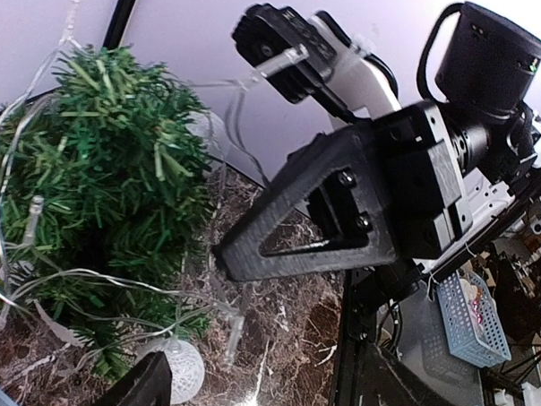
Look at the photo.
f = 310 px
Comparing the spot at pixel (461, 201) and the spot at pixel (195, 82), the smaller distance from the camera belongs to the spot at pixel (461, 201).
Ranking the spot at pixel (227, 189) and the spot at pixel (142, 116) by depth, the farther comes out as the spot at pixel (227, 189).
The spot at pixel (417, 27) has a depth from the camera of 46.7cm.
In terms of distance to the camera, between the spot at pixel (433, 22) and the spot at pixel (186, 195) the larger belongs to the spot at pixel (433, 22).
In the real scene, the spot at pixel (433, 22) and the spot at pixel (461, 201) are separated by 52.6cm, point to point.
